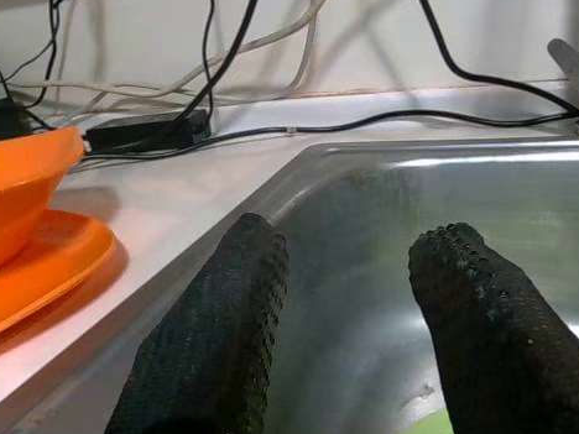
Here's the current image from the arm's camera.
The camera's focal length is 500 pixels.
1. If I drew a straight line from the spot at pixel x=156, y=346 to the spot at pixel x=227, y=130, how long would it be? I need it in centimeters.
About 54.2 cm.
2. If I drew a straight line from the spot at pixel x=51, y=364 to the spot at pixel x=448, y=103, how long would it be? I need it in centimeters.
About 42.2 cm.
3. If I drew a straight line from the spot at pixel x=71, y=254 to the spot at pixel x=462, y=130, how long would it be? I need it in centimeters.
About 36.2 cm.
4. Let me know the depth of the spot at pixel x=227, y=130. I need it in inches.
I'd estimate 23.3 in.
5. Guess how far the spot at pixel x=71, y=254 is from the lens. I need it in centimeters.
Roughly 31.3 cm from the viewpoint.
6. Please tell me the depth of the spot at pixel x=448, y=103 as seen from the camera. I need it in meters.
Estimated at 0.496 m.
